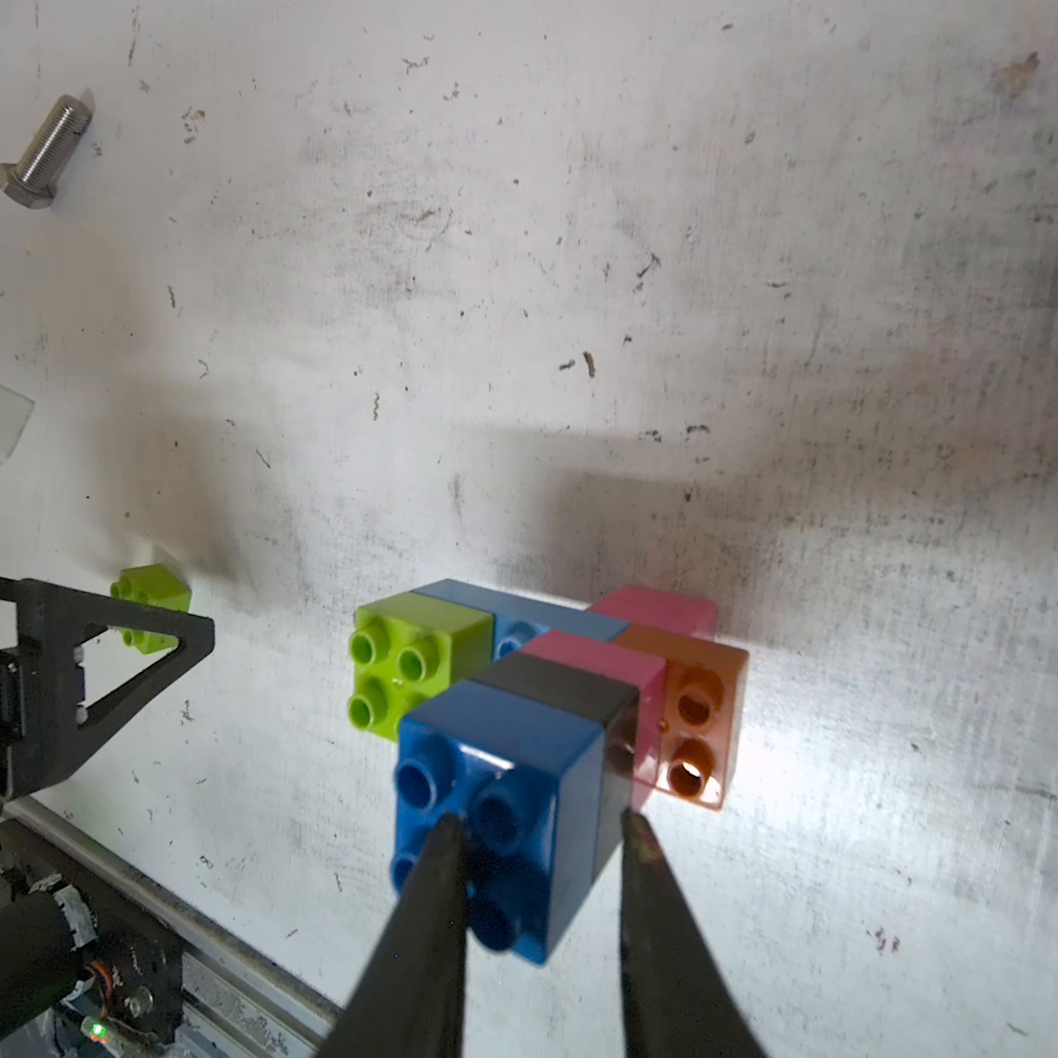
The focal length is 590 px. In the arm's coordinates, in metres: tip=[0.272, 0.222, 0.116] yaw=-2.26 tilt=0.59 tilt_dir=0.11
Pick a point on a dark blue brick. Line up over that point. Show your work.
Dark blue brick: pixel (510, 752)
Where the gripper would land: (549, 854)
Offset right in the picture ≈ -0.006 m
Offset up in the picture ≈ 0.015 m
Picture right, in the arm's axes = (cos(yaw), sin(yaw)) = (cos(-2.26), sin(-2.26)) = (-0.636, -0.772)
Picture up, in the arm's axes = (-sin(yaw), cos(yaw)) = (0.772, -0.636)
Move = offset right × picture right + offset up × picture up = -0.006 × (-0.636, -0.772) + 0.015 × (0.772, -0.636) = (0.015, -0.005) m
New position = tip + move = (0.272, 0.222) + (0.015, -0.005) = (0.287, 0.217) m
Length of the move = √(0.015² + (-0.005)²) = 0.016 m
Lined up before the move (within 0.02 m)? 0.016 < 0.02, so yes
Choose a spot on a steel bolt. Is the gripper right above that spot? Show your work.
Steel bolt: pixel (45, 151)
Where the gripper would land: (549, 854)
Offset right in the picture ≈ -0.359 m
Offset up in the picture ≈ 0.220 m
Picture right, in the arm's axes = (cos(yaw), sin(yaw)) = (cos(-2.26), sin(-2.26)) = (-0.636, -0.772)
Picture up, in the arm's axes = (-sin(yaw), cos(yaw)) = (0.772, -0.636)
Move = offset right × picture right + offset up × picture up = -0.359 × (-0.636, -0.772) + 0.220 × (0.772, -0.636) = (0.398, 0.137) m
New position = tip + move = (0.272, 0.222) + (0.398, 0.137) = (0.670, 0.359) m
Length of the move = √(0.398² + 0.137²) = 0.421 m
Lined up (within 0.02 m)? 0.421 ≥ 0.02, so no
